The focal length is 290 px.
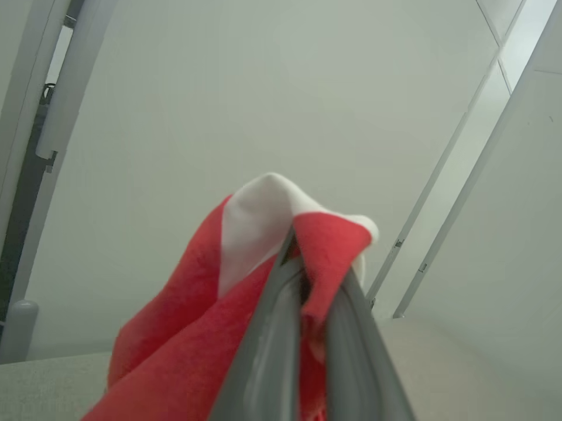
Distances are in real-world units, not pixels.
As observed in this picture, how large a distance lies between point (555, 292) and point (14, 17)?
1.192 metres

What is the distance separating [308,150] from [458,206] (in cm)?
65.2

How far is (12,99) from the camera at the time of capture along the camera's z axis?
384mm

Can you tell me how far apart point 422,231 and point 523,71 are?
25.52 inches

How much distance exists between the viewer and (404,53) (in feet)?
2.242

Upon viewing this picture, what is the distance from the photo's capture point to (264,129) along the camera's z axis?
58.6 cm

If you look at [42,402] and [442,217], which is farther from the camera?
[442,217]

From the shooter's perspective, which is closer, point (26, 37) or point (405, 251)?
point (26, 37)

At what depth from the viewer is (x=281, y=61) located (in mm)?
539

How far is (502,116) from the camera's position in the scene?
0.869 metres

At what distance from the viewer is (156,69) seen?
448mm

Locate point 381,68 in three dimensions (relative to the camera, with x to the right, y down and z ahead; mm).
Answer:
(245, -349, 669)

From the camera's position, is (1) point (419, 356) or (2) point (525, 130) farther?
(2) point (525, 130)

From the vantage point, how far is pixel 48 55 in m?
0.387

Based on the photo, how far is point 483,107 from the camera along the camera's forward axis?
90.7 cm

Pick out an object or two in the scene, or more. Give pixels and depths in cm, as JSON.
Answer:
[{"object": "pale wall", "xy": [236, 88], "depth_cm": 52.2}]

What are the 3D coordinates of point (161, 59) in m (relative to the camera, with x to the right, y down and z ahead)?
(-0.179, -0.227, 0.447)

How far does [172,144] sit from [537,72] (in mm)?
1085
